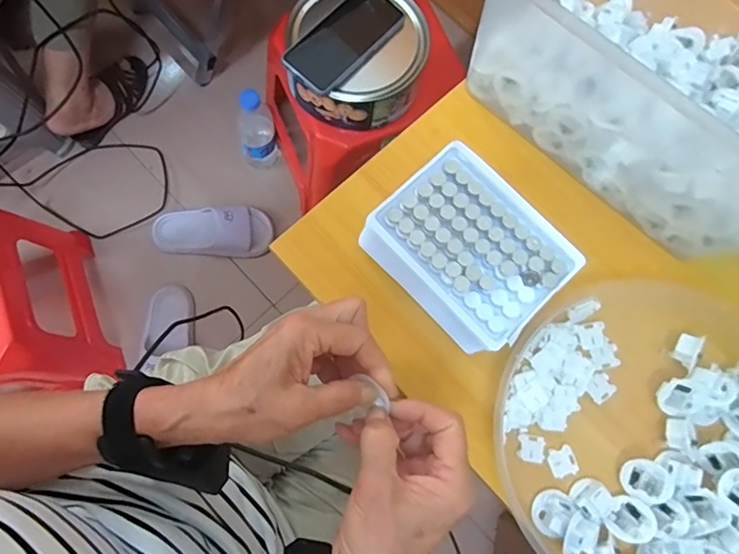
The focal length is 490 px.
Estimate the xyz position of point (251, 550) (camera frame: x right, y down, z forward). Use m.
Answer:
(-0.089, 0.203, 0.355)

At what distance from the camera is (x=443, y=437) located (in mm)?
290

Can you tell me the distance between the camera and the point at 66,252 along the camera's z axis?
789 mm

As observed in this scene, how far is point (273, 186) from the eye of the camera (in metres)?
0.966

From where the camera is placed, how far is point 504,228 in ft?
1.189

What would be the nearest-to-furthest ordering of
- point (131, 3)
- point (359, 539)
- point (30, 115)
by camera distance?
1. point (359, 539)
2. point (30, 115)
3. point (131, 3)

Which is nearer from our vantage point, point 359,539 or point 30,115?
point 359,539

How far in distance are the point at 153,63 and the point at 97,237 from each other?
35.7cm

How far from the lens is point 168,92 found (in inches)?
37.16

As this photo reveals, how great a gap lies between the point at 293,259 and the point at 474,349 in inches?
6.38

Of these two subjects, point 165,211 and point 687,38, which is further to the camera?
point 165,211

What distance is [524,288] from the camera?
35.7 centimetres

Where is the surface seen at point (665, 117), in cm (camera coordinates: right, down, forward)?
(21.4, -11.7, 38.1)

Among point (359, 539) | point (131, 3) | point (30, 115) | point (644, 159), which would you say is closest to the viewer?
point (359, 539)

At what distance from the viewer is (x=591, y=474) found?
0.393m

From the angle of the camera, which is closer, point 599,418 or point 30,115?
point 599,418

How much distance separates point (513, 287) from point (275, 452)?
0.254m

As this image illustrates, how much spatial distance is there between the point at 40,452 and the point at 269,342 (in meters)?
0.148

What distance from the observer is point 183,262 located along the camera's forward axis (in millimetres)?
883

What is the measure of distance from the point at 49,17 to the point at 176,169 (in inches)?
12.27

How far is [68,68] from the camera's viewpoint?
2.512ft

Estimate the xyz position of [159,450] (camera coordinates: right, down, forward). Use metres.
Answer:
(-0.126, 0.104, 0.281)
